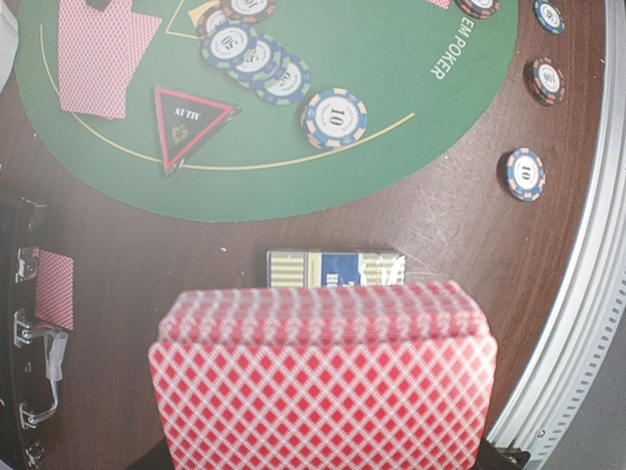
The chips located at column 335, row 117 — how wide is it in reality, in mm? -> 43
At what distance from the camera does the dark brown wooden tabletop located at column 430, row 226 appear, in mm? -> 233
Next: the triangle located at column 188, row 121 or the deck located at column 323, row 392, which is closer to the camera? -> deck
